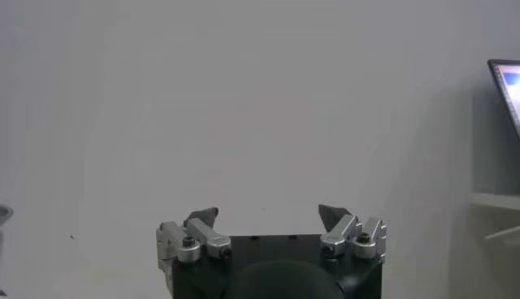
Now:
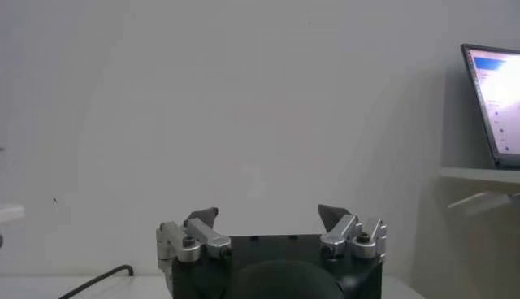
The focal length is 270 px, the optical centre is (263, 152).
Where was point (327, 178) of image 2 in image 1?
[348, 208]
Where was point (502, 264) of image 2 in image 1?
out of view
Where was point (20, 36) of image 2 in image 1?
[40, 78]
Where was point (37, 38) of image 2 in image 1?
[56, 79]
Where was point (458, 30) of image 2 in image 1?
[483, 45]
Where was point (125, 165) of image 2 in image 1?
[139, 201]
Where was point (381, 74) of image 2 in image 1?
[401, 96]
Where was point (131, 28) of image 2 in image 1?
[144, 63]
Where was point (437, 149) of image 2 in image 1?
[468, 173]
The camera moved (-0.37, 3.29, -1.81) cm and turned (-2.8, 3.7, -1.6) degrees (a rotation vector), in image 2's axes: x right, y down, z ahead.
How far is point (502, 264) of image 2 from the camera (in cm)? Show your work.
Same point in image 1: out of view, so can't triangulate
Depth ≈ 58.1 cm
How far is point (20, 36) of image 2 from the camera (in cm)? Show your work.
Same point in image 1: (40, 78)
Lens distortion: small
With the camera's turn undone = (40, 78) rotated by (2.8, -3.7, 1.6) degrees = (8, 52)
Shift in y = 52 - 36 = 16 px
Pixels from centre = 52 - 152 = -100 px
Depth = (focal length × move down - pixels from centre × move ahead) / shift = (270 × 3.29 - (-100) × (-1.81)) / 16 = (888.3 - 181) / 16 = 707.3 / 16 = 44.2 cm
